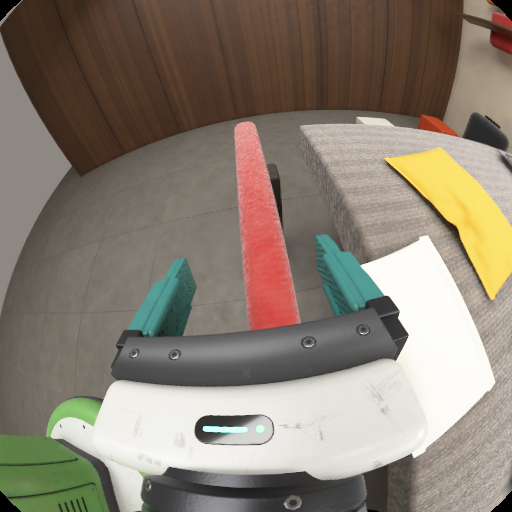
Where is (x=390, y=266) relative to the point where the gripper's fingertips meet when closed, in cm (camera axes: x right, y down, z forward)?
(18.6, 0.9, 9.1)

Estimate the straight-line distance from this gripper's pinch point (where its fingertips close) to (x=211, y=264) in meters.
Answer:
0.780

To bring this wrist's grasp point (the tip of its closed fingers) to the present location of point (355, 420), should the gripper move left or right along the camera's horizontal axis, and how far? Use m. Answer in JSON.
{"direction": "right", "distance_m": 0.025}

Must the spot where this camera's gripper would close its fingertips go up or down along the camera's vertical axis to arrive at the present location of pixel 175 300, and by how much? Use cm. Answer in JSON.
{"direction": "down", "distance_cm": 2.2}

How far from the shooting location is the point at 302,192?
1064mm

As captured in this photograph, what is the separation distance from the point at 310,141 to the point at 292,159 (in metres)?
0.843

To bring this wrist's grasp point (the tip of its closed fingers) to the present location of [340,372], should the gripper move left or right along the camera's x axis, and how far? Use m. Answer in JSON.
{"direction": "right", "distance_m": 0.025}

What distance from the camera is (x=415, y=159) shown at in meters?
0.352

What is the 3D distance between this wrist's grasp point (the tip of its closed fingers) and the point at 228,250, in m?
0.790

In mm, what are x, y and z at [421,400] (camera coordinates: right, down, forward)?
(196, 171, 149)

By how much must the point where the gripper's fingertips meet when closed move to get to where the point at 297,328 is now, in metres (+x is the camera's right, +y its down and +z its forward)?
(0.016, 0.018, -0.090)

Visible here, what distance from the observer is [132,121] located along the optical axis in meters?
1.533

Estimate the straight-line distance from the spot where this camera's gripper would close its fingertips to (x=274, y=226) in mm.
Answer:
135

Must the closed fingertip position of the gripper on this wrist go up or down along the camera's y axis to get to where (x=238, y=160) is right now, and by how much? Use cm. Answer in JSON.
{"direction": "up", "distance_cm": 19.2}

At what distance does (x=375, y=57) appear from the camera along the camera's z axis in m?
1.107

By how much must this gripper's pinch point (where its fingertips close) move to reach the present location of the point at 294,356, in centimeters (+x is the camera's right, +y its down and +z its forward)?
(1.4, 2.3, -9.9)

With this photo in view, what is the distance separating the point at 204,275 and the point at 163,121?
5.690 feet

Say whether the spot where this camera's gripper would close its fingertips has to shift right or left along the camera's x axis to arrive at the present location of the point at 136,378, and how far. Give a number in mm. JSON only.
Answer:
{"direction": "left", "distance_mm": 36}

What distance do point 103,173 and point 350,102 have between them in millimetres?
2688

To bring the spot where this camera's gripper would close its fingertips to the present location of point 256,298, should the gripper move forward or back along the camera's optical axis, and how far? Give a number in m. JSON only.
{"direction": "forward", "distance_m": 0.075}
